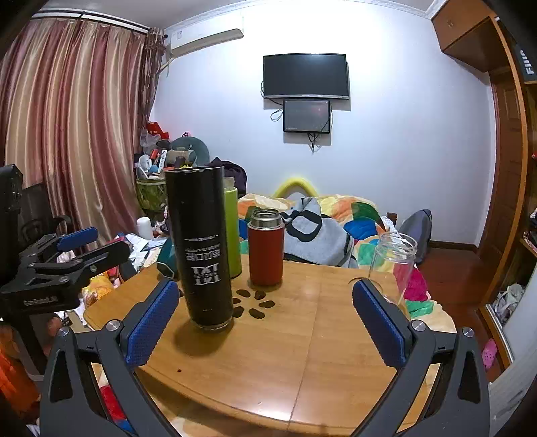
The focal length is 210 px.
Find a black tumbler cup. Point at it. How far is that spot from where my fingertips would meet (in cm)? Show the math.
Where the fingertips would meet: pixel (265, 280), depth ≈ 12.9 cm
Black tumbler cup: pixel (196, 211), depth ≈ 19.1 cm
Forward = object depth - fingertip depth = 19.1 - 12.9 = 6.2 cm
Right of the fingertips ≈ -6.5 cm
Down from the fingertips ≈ -4.8 cm
Distance = √(forward² + right² + down²) = √(6.2² + (-6.5)² + (-4.8)²) = 10.2 cm
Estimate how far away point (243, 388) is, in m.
0.169
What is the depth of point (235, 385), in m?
0.172
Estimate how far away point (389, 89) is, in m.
1.280
